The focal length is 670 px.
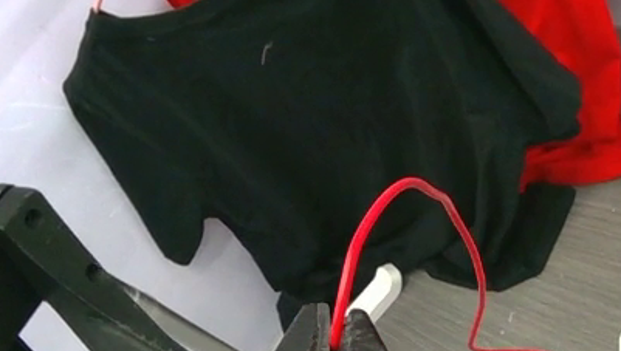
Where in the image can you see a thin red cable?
[411, 183]

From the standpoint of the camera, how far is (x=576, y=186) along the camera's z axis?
0.684m

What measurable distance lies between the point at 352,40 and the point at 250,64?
0.093 meters

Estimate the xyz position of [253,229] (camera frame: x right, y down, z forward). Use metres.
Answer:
(-0.065, 0.064, 0.775)

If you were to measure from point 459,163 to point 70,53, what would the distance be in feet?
1.298

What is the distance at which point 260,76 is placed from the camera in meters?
0.595

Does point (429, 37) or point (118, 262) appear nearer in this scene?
point (429, 37)

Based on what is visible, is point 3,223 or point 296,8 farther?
point 296,8

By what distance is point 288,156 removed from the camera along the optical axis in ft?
2.252

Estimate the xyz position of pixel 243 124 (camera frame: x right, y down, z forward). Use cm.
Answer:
(-6.2, -4.7, 65.0)

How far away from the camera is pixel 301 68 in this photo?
1.909 ft

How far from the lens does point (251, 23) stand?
1.811 ft

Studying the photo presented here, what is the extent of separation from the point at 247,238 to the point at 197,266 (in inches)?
2.91

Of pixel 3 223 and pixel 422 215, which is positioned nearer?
pixel 3 223

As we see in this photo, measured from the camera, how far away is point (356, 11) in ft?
1.727

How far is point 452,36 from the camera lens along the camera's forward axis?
0.503m

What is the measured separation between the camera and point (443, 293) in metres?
0.713

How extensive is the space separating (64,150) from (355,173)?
29.9 cm
